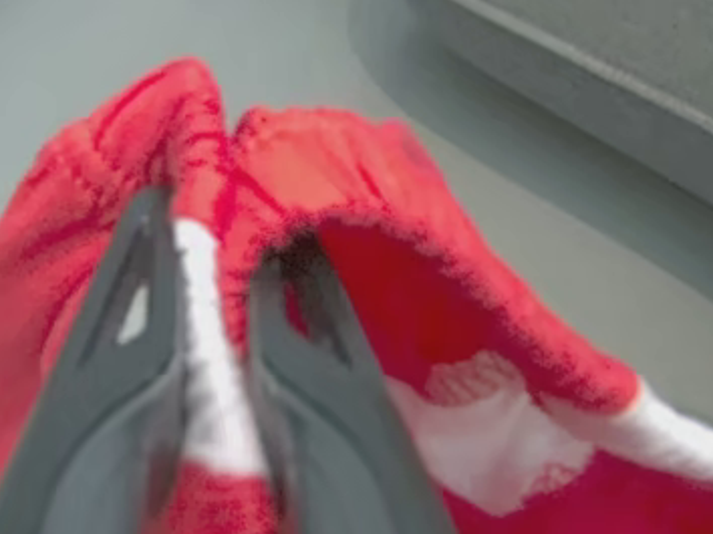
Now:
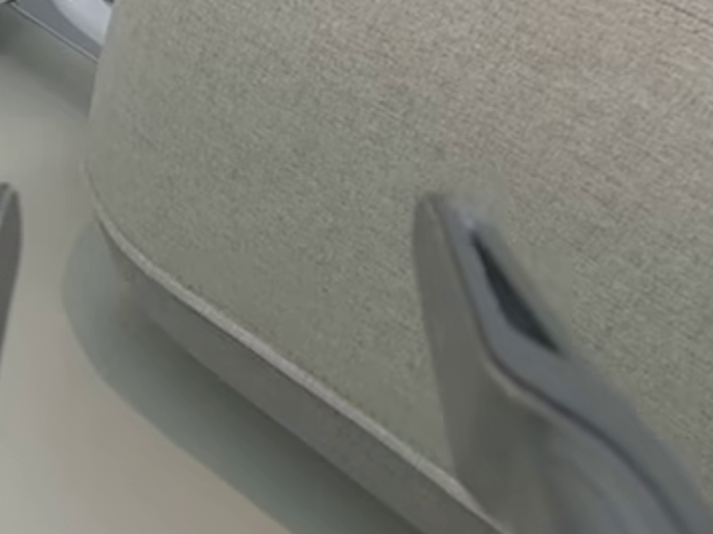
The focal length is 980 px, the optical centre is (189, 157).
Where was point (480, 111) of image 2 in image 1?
out of view
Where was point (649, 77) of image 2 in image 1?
out of view
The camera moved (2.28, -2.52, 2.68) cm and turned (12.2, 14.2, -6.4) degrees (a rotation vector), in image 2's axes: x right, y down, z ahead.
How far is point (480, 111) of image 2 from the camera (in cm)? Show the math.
In image 1: out of view, so can't triangulate
Depth ~ 34.1 cm
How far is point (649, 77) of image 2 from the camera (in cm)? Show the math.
In image 1: out of view, so can't triangulate
Depth ~ 31.7 cm
